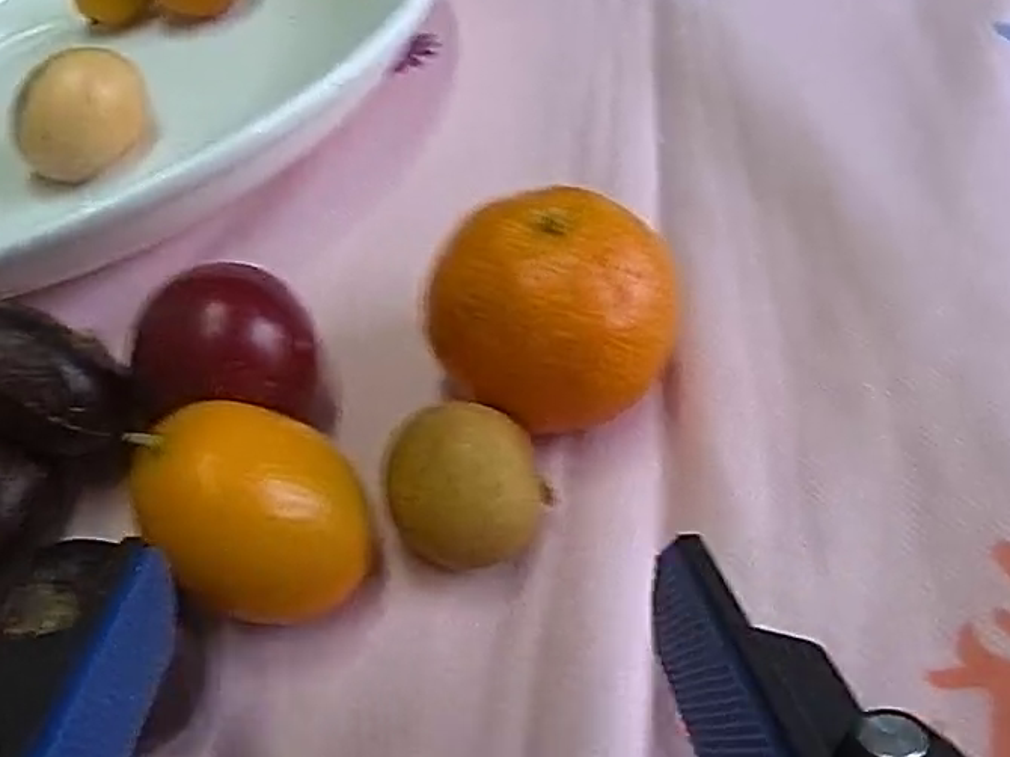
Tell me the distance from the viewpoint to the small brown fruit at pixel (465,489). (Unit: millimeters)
147 millimeters
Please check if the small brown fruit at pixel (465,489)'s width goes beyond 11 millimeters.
yes
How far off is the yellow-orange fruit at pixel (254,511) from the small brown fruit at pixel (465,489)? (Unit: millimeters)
34 millimeters
